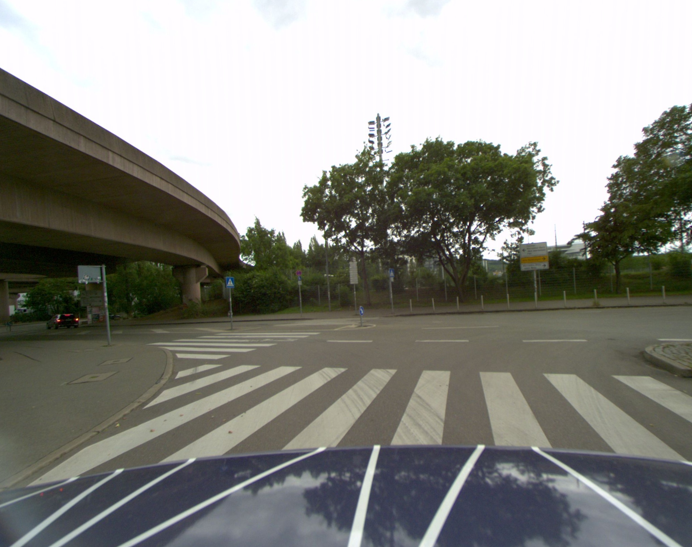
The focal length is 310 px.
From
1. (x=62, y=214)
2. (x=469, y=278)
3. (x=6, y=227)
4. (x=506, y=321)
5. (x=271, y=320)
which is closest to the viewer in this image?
(x=506, y=321)

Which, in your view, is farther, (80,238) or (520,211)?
(520,211)

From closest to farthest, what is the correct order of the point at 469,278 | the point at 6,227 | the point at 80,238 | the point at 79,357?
the point at 79,357
the point at 6,227
the point at 80,238
the point at 469,278

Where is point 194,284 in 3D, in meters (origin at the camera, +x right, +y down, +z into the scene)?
(-18.47, 1.43, 40.53)

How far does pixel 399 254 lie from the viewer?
30669mm

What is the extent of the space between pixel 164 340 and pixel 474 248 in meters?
20.9

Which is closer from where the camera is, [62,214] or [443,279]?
[62,214]

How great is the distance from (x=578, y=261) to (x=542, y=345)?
22.1m

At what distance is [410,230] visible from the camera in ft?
97.0

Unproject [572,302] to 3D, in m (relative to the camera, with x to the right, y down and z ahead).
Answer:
(15.34, 1.92, 19.18)

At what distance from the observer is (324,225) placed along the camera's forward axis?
24011 mm

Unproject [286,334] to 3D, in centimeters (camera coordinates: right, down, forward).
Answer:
(-259, 280, 1414)

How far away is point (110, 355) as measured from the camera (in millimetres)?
10555

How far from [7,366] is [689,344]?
59.0 feet

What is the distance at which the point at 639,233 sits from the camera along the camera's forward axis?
18.8 m

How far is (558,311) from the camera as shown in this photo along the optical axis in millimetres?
15743

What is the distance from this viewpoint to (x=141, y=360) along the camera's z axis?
8972mm

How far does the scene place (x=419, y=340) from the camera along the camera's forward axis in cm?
990

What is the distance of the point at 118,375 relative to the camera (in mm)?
7239

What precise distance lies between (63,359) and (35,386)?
432 centimetres

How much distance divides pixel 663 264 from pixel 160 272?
313 ft

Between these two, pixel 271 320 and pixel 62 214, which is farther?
pixel 271 320

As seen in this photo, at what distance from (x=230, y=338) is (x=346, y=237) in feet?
56.0
